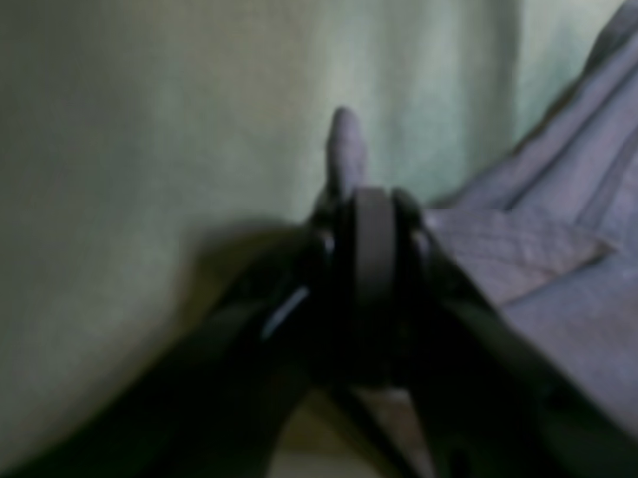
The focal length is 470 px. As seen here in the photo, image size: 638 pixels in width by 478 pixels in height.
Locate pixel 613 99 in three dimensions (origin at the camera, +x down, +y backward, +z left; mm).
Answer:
(-56, -182, -119)

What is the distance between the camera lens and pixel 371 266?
0.330 ft

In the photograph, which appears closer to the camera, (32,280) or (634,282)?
(32,280)

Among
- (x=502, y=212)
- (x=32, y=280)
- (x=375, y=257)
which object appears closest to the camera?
(x=375, y=257)

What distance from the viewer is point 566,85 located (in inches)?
7.36

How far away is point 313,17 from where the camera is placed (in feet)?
0.546

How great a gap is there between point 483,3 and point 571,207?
0.089m

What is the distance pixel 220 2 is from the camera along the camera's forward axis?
0.522 feet

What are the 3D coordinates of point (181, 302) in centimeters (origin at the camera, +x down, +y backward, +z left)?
(1.8, -13.9, 3.9)

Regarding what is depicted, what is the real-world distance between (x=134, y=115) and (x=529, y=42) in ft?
0.501

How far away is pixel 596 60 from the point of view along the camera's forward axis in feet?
0.635

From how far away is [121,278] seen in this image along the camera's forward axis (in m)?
0.137

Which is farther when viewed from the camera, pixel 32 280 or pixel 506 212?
pixel 506 212

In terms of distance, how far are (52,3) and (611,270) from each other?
0.678 feet

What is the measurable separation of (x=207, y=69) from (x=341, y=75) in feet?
0.147

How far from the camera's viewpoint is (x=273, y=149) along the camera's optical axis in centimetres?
15.4

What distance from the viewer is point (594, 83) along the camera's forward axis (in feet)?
0.612

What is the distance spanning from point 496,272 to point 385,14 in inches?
4.03

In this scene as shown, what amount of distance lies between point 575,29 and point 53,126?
201 mm

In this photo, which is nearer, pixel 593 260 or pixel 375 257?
pixel 375 257

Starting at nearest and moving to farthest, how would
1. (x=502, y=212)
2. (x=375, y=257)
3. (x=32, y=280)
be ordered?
(x=375, y=257)
(x=32, y=280)
(x=502, y=212)

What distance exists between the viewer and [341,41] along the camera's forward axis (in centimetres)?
16.7

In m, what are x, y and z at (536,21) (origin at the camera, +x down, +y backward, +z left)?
(-0.090, -0.190, -0.091)
